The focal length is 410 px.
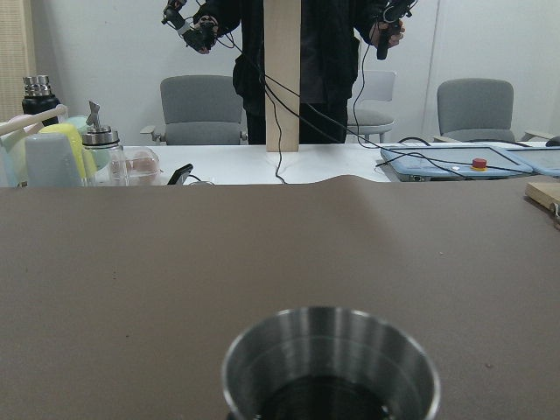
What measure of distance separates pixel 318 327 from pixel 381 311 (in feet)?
0.673

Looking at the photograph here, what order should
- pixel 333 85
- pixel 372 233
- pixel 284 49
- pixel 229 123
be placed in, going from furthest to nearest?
pixel 229 123 > pixel 333 85 > pixel 284 49 > pixel 372 233

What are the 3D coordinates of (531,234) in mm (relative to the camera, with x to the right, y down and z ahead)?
(262, 23, 423)

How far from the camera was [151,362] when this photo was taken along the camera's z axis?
0.831 ft

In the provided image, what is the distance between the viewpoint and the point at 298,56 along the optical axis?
1.078m

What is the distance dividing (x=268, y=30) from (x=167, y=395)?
1.002 m

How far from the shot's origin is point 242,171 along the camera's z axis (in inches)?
39.32

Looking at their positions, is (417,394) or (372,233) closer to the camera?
(417,394)

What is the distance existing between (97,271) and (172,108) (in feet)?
6.599

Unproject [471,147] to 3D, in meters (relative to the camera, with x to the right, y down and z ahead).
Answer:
(0.501, -0.170, 1.068)

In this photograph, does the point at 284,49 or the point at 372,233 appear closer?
the point at 372,233

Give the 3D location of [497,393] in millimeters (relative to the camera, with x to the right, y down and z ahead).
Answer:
(123, 103, 231)

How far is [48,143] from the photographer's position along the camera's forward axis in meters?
0.587

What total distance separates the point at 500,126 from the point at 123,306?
2.243m

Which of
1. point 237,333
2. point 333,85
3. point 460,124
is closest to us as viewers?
point 237,333

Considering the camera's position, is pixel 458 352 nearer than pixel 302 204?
Yes

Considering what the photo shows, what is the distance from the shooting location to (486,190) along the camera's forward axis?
0.545m

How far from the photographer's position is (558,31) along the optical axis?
2.315 metres

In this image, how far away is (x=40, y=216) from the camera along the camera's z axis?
46.4cm

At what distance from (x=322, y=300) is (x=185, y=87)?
208.4 centimetres

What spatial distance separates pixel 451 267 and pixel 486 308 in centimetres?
6.0

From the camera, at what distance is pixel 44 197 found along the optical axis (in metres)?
0.524

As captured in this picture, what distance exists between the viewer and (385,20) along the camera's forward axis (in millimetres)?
1132
